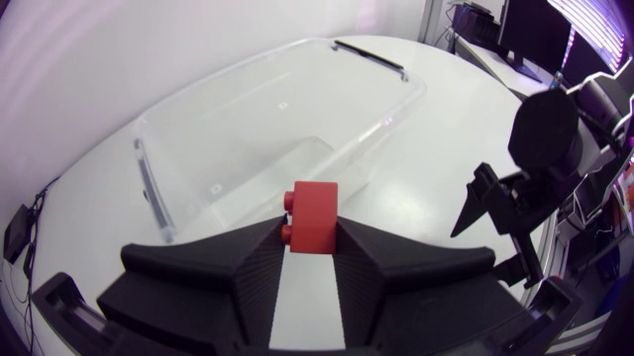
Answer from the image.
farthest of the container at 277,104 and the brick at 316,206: container
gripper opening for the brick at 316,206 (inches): 0.8
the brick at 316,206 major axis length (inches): 1.3
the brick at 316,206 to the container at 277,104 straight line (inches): 9.4
